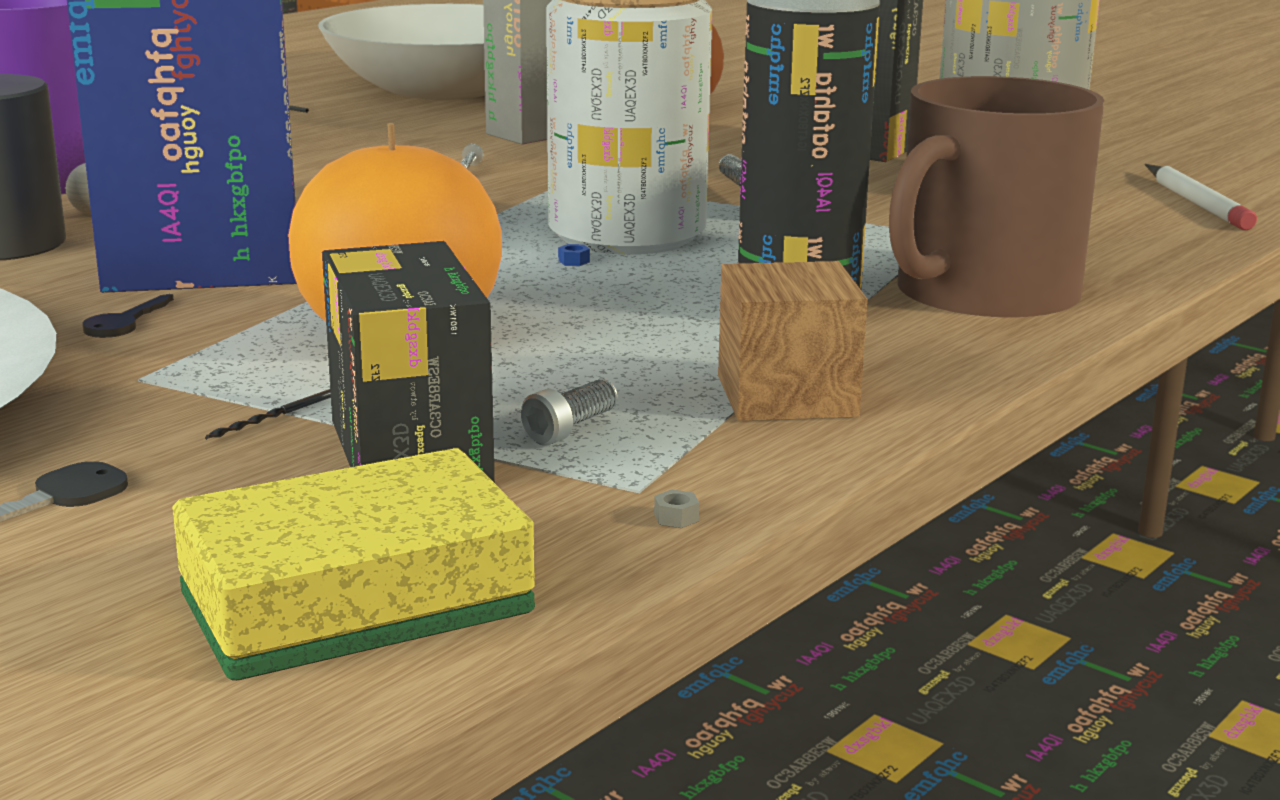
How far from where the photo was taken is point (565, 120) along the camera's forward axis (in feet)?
2.542

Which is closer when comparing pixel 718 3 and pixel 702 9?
pixel 702 9

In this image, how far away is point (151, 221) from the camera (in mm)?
725

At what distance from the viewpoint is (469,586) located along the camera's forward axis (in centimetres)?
46.1

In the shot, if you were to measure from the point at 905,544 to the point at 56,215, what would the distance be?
1.350 metres

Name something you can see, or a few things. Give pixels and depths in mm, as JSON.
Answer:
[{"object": "pen", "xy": [1204, 197], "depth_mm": 874}, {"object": "key", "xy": [70, 488], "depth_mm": 541}]

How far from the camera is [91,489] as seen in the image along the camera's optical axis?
0.540 meters

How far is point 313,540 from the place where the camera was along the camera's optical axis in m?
0.450

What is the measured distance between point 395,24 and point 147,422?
65.4 cm

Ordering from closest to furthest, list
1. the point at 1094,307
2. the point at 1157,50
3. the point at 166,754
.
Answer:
the point at 166,754 < the point at 1094,307 < the point at 1157,50

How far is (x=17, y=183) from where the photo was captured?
765 mm

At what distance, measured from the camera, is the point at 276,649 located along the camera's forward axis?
0.443 m

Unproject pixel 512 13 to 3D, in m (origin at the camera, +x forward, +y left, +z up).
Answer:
(0.973, 0.074, 0.224)

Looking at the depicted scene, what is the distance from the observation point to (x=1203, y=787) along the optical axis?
1531 millimetres

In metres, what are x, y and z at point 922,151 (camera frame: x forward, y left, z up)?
(0.682, -0.115, 0.101)

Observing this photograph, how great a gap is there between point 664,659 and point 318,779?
0.395 feet

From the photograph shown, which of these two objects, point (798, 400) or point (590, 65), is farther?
point (590, 65)

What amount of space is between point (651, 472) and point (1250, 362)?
220.2 cm
